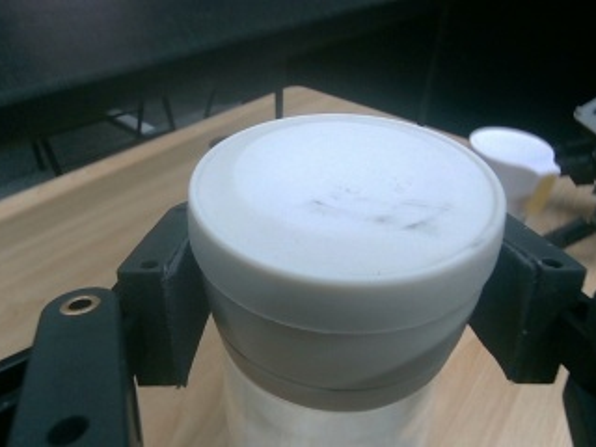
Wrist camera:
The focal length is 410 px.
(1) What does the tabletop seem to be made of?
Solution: It looks like wood or a wood-effect laminate.
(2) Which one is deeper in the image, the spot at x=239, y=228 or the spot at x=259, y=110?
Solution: the spot at x=259, y=110
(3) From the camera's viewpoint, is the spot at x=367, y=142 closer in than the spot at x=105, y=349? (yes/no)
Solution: no
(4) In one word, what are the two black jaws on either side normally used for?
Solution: Gripping
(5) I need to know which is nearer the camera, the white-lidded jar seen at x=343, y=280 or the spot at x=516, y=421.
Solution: the white-lidded jar seen at x=343, y=280
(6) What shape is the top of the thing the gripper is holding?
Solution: Round and flat
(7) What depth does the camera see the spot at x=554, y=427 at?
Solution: 12.0 in
